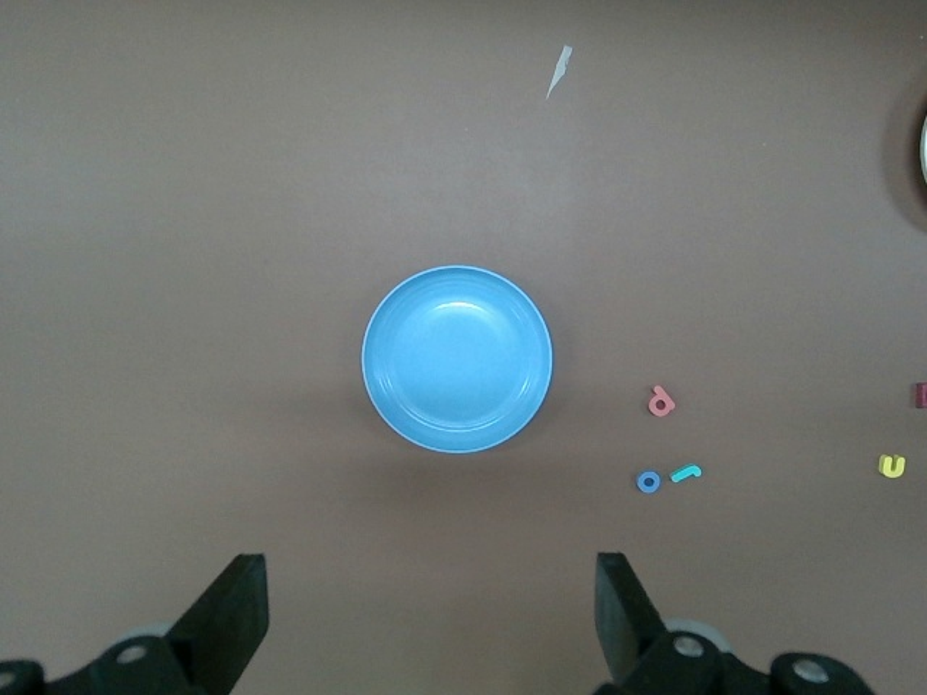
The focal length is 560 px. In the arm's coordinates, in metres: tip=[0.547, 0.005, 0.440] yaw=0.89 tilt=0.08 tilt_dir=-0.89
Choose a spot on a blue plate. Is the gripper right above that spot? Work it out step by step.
Blue plate: pixel (458, 354)
Spot straight below the gripper: (465, 341)
Offset right in the picture ≈ -0.007 m
Offset up in the picture ≈ -0.013 m
Picture right, in the arm's axes = (cos(yaw), sin(yaw)) = (cos(0.89), sin(0.89)) = (0.629, 0.777)
Picture up, in the arm's axes = (-sin(yaw), cos(yaw)) = (-0.777, 0.629)
Move = offset right × picture right + offset up × picture up = -0.007 × (0.629, 0.777) + (-0.013) × (-0.777, 0.629) = (0.006, -0.014) m
Target = tip + move = (0.547, 0.005) + (0.006, -0.014) = (0.553, -0.009) m
Distance to move = √(0.006² + (-0.014)²) = 0.015 m
Lined up (within 0.02 m)? 0.015 < 0.02, so yes
